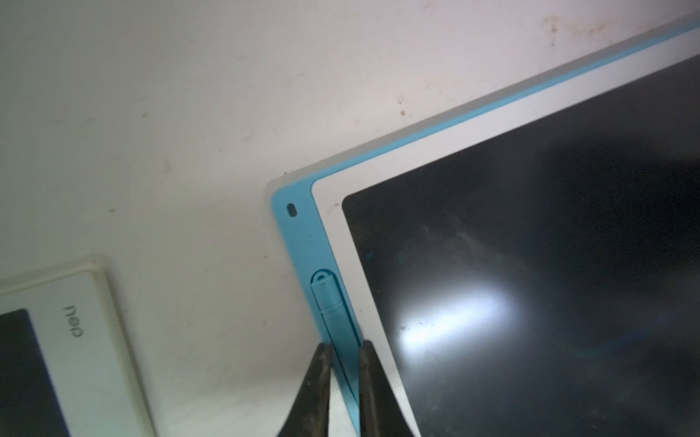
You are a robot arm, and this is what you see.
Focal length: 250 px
Estimate the camera's range to the white tablet located at column 501, row 235. In centimetres, please. Answer in a sentence.

The camera depth at the white tablet located at column 501, row 235 is 9.2 cm.

Is the white tablet located at column 501, row 235 sitting left or right of the fingertips? Answer in a sentence.

To center on the white tablet located at column 501, row 235, the arm must translate right.

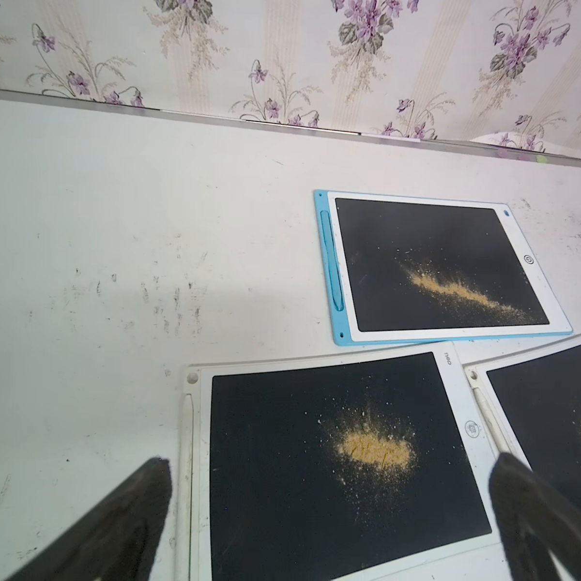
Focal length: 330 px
Estimate the camera's range to the drawing tablet located at column 432, row 269. In centimetres, please. Answer in a sentence.

The camera depth at the drawing tablet located at column 432, row 269 is 37.3 cm.

Is the drawing tablet located at column 432, row 269 sitting left or right of the fingertips? Answer in a sentence.

To center on the drawing tablet located at column 432, row 269, the arm must translate right.

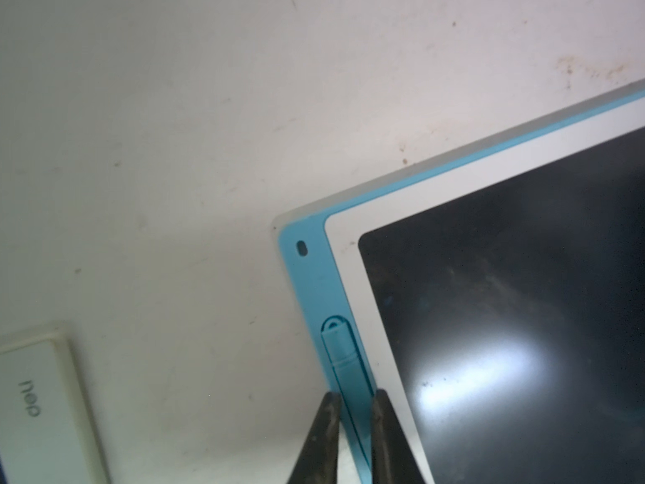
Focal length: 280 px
Estimate the camera's range to the blue-framed tablet. In centimetres, please. Tell me briefly.

The camera depth at the blue-framed tablet is 9.5 cm.

Is the blue-framed tablet sitting left or right of the fingertips? Answer in a sentence.

To center on the blue-framed tablet, the arm must translate right.

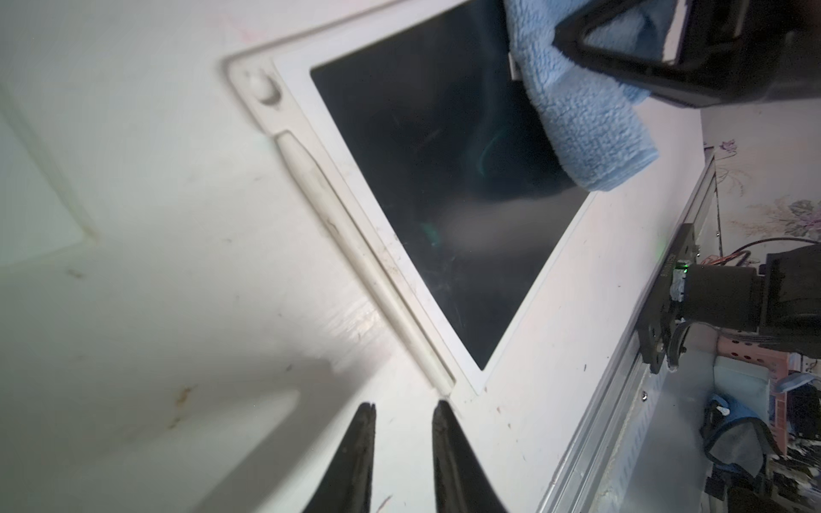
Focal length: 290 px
Estimate the camera's range to the blue cloth located at column 597, row 132. In centimetres, please. Answer in a sentence.

The camera depth at the blue cloth located at column 597, row 132 is 14.3 cm.

Is the blue cloth located at column 597, row 132 sitting left or right of the fingertips? Answer in a sentence.

To center on the blue cloth located at column 597, row 132, the arm must translate right.

